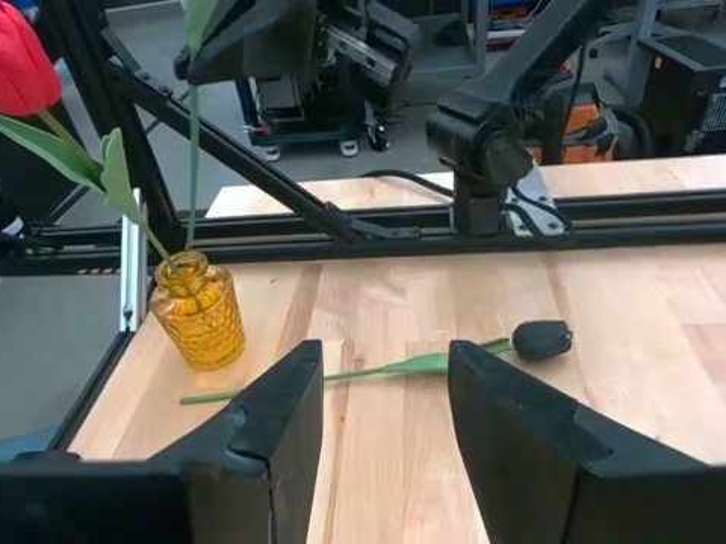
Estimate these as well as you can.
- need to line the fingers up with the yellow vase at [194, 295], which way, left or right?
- Confirmed: left.
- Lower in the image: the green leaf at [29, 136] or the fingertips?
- In the image, the fingertips appear lower than the green leaf at [29, 136].
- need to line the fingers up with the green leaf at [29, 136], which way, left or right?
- Confirmed: left.
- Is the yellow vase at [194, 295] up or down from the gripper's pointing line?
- Move down.
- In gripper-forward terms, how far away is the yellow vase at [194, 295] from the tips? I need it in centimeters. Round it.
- Looks like 28 cm.
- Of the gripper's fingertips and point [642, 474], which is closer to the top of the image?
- The gripper's fingertips are nearer the top of the image than point [642, 474].
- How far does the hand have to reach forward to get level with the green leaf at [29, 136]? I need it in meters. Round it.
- Roughly 0.16 m.
